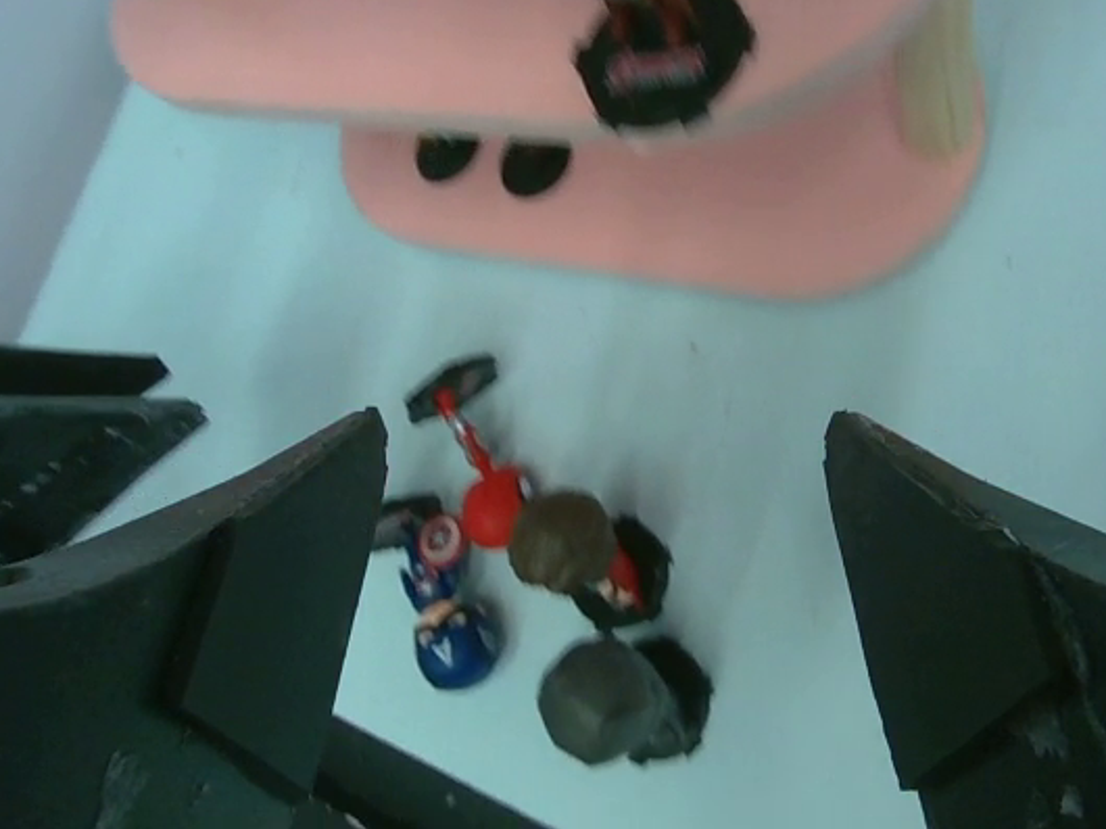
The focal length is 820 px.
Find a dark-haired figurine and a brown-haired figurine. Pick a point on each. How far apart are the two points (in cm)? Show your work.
Dark-haired figurine: pixel (616, 698), depth ~ 31.0 cm
Brown-haired figurine: pixel (608, 562), depth ~ 35.6 cm
Difference across the image ~ 3.9 cm
Depth difference = 35.6 - 31.0 = 4.6 cm
Distance = sqrt(difference across the image**2 + depth difference**2) = sqrt(3.9**2 + 4.6**2) = 6.0 cm
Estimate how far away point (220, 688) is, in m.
0.087
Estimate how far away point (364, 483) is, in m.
0.137
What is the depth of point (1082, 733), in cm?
6.8
